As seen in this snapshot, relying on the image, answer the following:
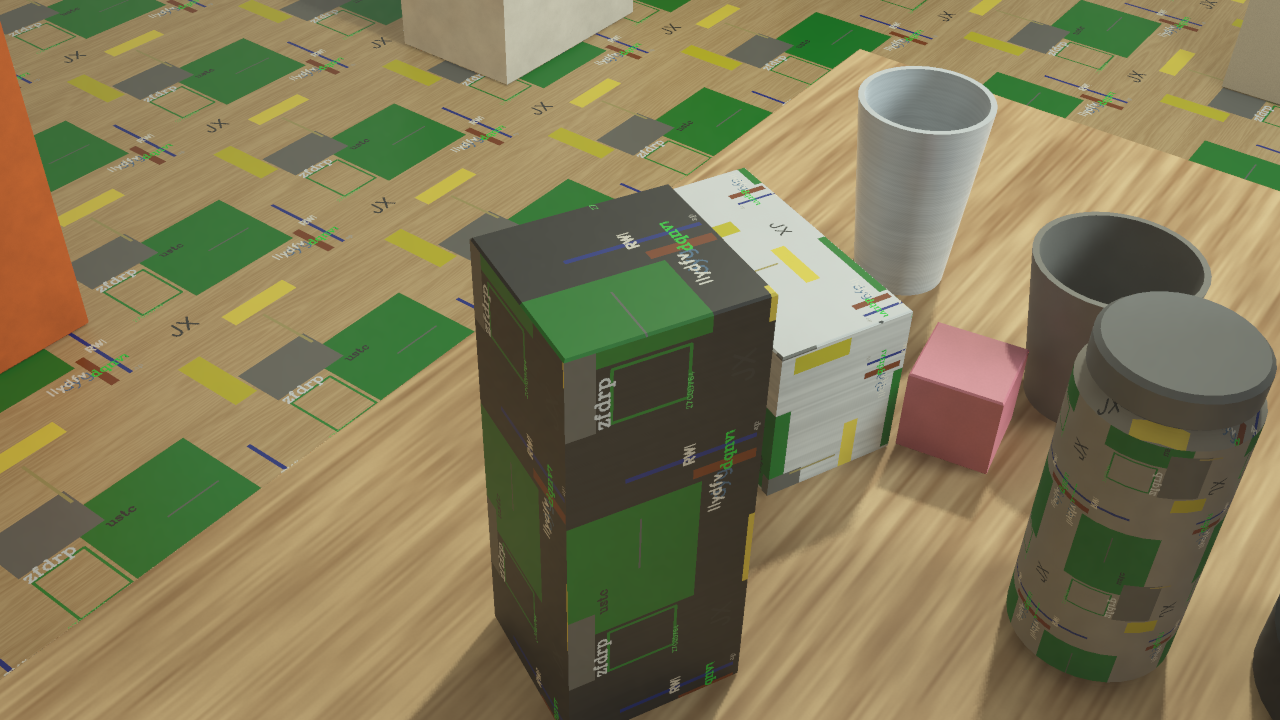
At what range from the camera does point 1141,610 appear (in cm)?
49.7

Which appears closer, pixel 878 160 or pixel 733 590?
pixel 733 590

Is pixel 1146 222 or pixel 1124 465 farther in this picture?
pixel 1146 222

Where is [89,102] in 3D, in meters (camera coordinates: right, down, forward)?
(-0.894, -0.418, 2.257)

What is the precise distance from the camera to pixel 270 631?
54.1 cm

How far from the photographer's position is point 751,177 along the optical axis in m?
0.655

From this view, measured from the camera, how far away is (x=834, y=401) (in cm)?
58.8

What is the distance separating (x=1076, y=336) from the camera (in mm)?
603

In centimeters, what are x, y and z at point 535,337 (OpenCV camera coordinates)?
(-3.0, -0.7, 40.3)

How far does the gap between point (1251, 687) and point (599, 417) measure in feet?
0.969

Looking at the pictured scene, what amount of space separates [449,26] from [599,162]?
408mm

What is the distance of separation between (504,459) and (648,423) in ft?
0.234

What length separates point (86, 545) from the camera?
152.2 cm

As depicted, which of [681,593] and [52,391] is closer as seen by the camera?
[681,593]

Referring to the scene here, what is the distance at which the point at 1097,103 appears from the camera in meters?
2.331

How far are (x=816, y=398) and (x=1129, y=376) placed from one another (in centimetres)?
15.8

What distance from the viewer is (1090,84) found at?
7.814 feet
